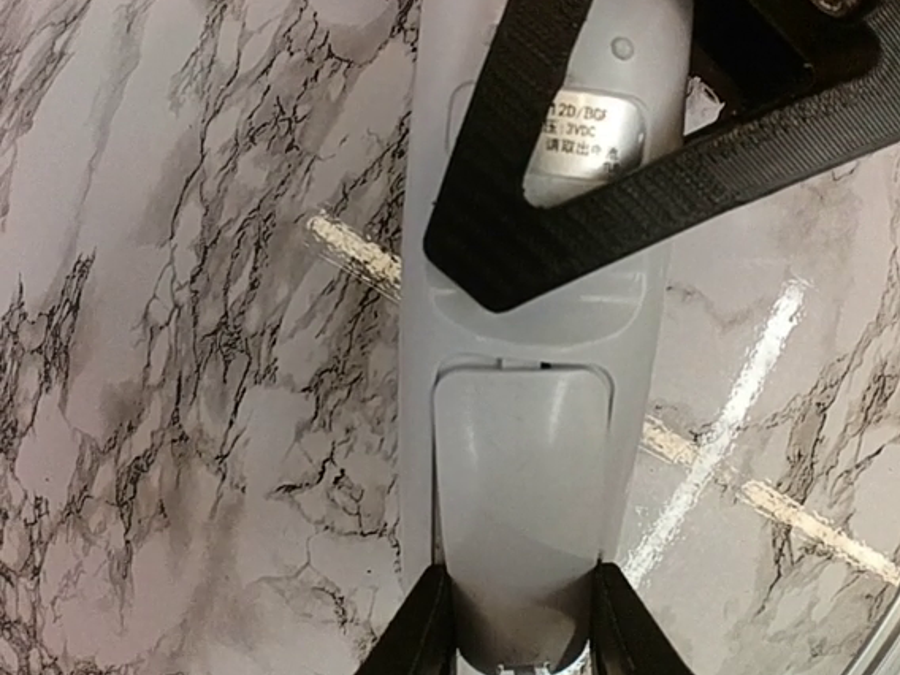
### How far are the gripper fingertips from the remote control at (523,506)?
About 2.5 centimeters

